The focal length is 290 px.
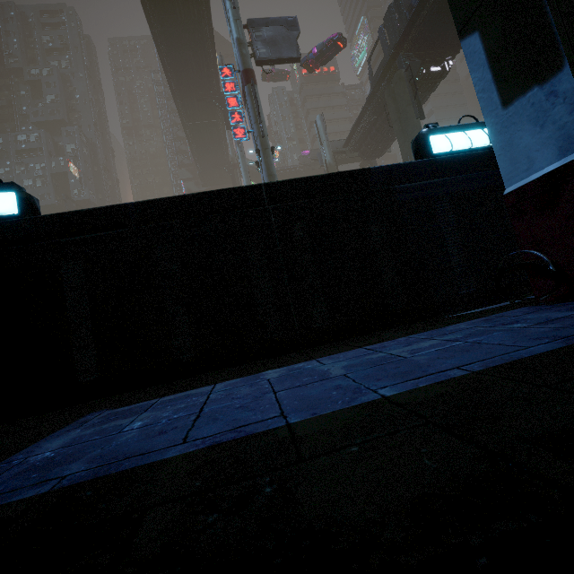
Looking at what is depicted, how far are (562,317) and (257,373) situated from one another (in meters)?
2.17

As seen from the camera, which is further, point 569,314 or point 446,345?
point 569,314

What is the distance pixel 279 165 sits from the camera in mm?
66188

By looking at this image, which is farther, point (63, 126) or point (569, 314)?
point (63, 126)

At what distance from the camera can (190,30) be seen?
90.5 ft

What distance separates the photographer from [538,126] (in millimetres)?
2463

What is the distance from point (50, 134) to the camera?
189ft

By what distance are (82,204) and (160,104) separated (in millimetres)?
29724

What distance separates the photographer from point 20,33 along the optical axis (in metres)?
58.7

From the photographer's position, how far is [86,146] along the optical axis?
57562mm

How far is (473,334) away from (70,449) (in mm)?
2463

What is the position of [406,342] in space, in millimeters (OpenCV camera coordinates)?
(950, 438, 2277)

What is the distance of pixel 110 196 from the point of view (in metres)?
63.5

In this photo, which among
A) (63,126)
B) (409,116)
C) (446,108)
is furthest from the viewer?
(446,108)

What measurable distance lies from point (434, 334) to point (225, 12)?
2694 centimetres

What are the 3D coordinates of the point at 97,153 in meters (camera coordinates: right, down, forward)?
(-38.58, -27.09, 58.38)

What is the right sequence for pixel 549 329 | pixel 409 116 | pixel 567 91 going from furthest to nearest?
1. pixel 409 116
2. pixel 567 91
3. pixel 549 329

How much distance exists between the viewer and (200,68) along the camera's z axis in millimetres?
31781

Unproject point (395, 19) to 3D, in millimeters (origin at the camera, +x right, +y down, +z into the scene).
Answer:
(8021, -19706, 21125)

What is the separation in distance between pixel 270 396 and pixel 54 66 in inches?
3394

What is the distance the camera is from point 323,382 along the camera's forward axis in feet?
5.27

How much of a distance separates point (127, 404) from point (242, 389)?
104 cm

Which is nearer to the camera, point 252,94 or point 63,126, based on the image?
point 252,94
